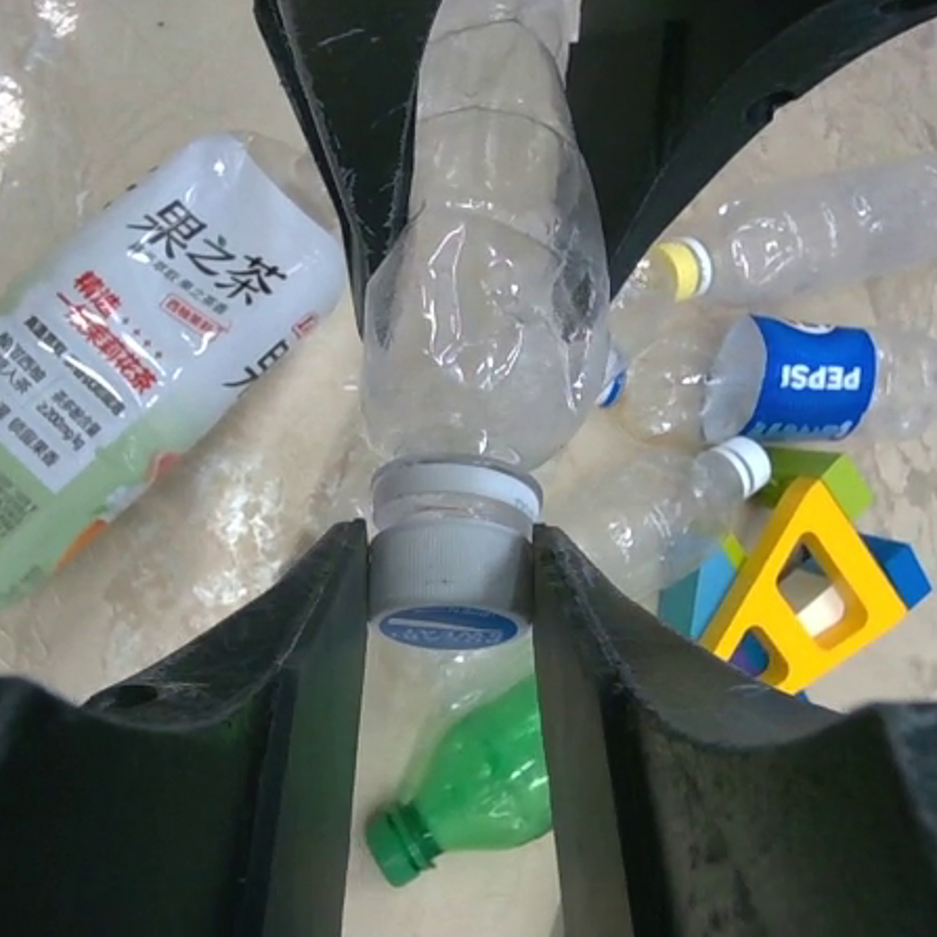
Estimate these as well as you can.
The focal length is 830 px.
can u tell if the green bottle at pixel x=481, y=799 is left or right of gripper Right, judging by the image.
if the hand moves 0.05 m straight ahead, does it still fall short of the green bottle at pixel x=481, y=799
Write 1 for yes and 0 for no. 0
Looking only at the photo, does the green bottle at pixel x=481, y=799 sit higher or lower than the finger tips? The green bottle at pixel x=481, y=799 is lower in the photo.
